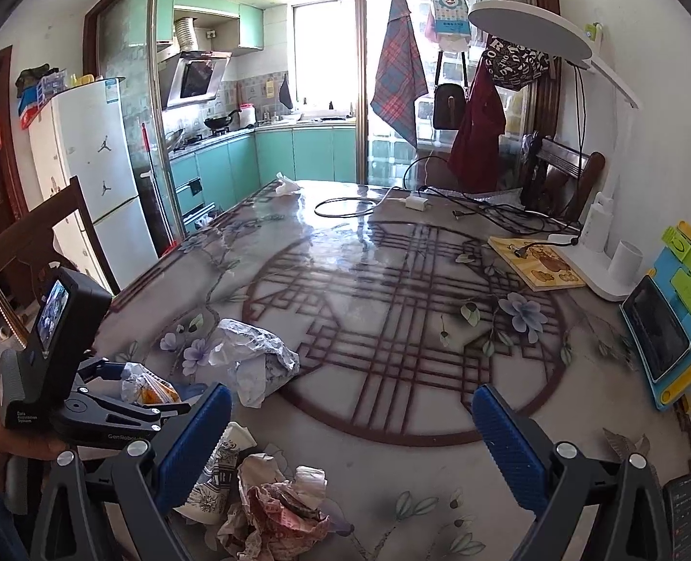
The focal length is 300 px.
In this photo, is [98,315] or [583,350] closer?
[98,315]

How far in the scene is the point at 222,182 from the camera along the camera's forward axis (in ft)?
7.816

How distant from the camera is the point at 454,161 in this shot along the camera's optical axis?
1005mm

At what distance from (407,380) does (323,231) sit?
33.3cm

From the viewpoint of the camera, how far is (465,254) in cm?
45.6

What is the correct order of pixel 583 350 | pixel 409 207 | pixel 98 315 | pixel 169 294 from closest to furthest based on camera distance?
pixel 98 315 < pixel 583 350 < pixel 169 294 < pixel 409 207

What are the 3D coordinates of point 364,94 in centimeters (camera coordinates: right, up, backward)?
(7.4, 76.1, -104.0)

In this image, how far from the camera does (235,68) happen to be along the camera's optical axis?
2.704m

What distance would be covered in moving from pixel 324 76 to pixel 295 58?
16.48 inches

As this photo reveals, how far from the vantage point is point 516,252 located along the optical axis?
17.32 inches

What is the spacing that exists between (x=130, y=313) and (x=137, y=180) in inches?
68.15

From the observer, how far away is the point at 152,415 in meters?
0.169

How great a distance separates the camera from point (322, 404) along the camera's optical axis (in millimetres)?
245

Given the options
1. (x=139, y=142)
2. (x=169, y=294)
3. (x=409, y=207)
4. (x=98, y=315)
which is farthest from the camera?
(x=139, y=142)

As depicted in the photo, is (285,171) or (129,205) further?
(285,171)

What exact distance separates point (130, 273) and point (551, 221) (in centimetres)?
213.3

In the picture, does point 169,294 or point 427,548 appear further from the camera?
point 169,294

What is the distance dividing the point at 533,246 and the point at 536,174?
592 millimetres

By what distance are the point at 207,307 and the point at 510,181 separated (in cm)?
117.9

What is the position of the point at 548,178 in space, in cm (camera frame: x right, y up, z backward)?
(66.1, 35.2, -77.2)

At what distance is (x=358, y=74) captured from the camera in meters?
0.998

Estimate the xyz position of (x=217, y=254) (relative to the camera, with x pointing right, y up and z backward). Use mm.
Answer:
(-219, 47, -477)

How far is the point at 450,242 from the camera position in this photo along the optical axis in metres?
0.490
